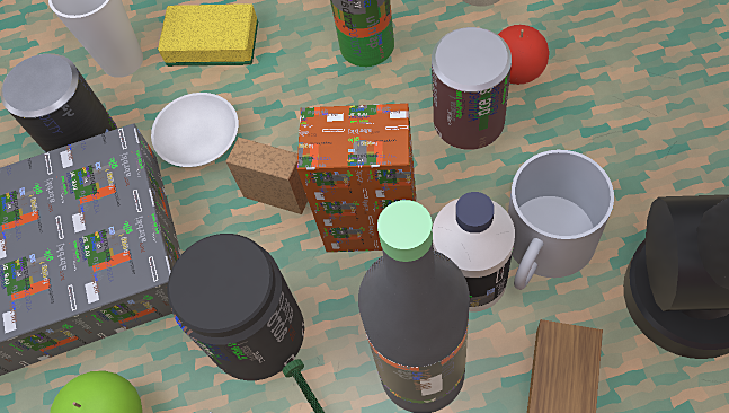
Distance of the sponge at (209, 35) from the lens, in cm? roughly 85.2 cm
For this image, determine the depth of the bowl at (194, 130). I need it in cm. roughly 82.9 cm
Next: the mug at (559, 209) or pixel (199, 317), which is closer to the camera? pixel (199, 317)
what depth is pixel (270, 281) at
I need it in cm. roughly 60.0 cm
Find the depth of pixel (247, 141). I need it in cm. roughly 73.3 cm
What's the distance to pixel (70, 318) from the camera position, in cm? roughly 68.1 cm
Check whether the distance from the camera to pixel (127, 290) is below 30 cm. Return a boolean. false
